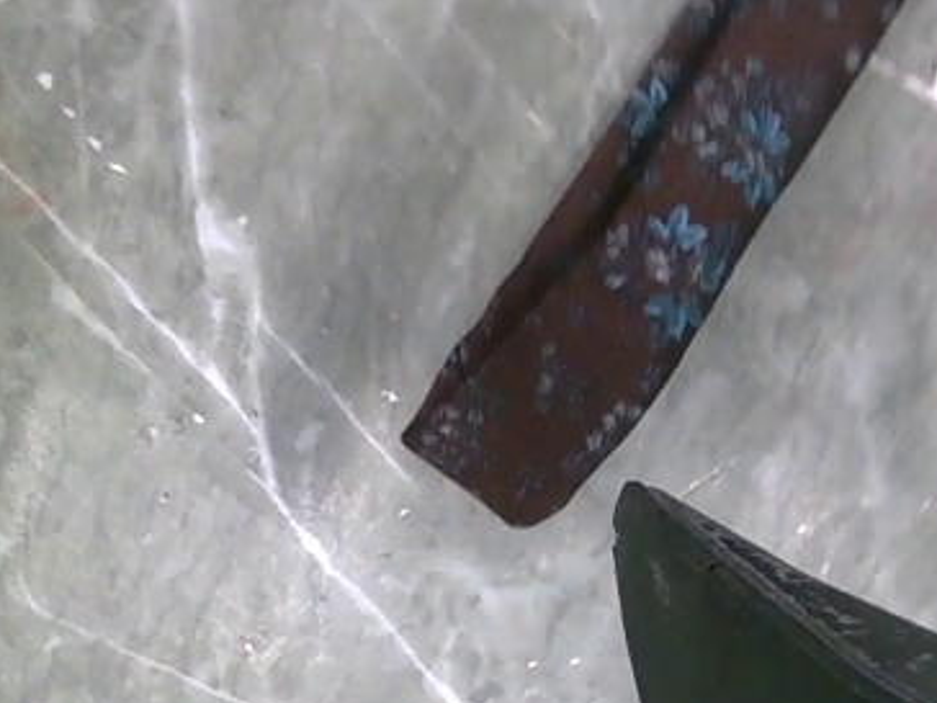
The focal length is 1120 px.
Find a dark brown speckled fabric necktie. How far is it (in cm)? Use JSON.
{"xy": [554, 374], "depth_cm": 24.7}
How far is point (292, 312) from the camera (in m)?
0.283
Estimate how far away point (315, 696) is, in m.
0.292
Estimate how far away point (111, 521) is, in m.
0.296
